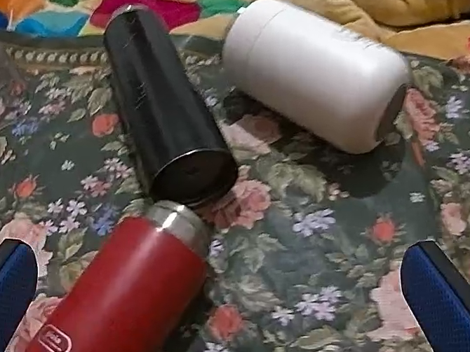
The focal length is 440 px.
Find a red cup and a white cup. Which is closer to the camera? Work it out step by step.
Red cup: at (121, 306), depth ≈ 19.8 cm
White cup: at (315, 70), depth ≈ 28.8 cm
Comparison: 19.8 < 28.8
Answer: red cup
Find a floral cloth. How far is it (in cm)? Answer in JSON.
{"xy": [299, 333], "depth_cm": 23.0}
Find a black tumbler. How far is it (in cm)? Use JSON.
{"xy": [168, 117], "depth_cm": 28.1}
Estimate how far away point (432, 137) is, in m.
0.375
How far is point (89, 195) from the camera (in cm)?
31.2
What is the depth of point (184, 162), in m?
0.262
